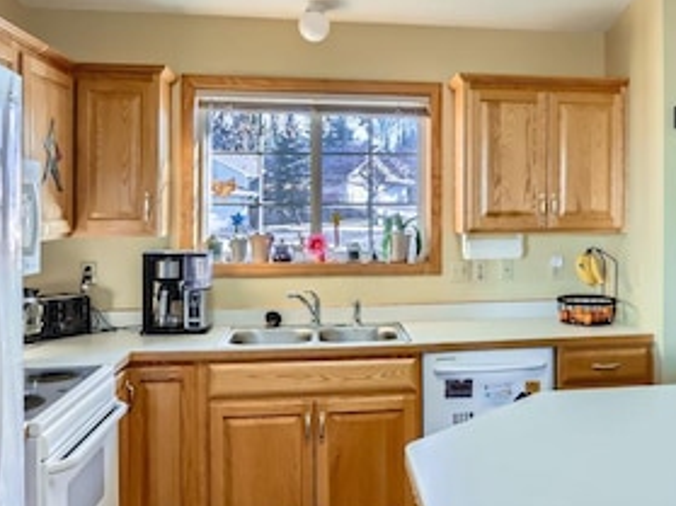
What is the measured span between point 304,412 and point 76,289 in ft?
4.44

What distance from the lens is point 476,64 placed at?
3.68 metres

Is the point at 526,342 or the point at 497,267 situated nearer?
the point at 526,342

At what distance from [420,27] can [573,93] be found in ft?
2.91

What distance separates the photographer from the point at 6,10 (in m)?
3.43

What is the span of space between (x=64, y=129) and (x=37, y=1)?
0.74 m

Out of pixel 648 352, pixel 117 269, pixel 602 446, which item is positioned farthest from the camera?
pixel 117 269

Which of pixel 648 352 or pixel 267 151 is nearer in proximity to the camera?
pixel 648 352

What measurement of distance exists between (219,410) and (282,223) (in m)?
1.08

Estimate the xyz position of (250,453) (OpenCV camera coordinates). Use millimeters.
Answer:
(-337, 830, 3135)

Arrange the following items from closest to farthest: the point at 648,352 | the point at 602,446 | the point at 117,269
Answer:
the point at 602,446 < the point at 648,352 < the point at 117,269

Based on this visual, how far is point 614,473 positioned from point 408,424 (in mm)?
1648

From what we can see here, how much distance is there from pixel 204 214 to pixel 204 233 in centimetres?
10

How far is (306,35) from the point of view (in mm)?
3390

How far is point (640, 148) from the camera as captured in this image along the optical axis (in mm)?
3216

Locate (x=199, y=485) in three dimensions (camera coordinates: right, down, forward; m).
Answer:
(-0.54, 0.95, 3.15)

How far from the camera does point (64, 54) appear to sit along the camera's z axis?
342cm

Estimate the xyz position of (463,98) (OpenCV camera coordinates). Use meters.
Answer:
(0.63, -0.77, 3.41)

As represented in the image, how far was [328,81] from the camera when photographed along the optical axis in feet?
12.0

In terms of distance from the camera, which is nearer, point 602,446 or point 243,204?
point 602,446

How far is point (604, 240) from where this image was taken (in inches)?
145

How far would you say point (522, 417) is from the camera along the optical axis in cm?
197

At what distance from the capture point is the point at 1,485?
129 cm
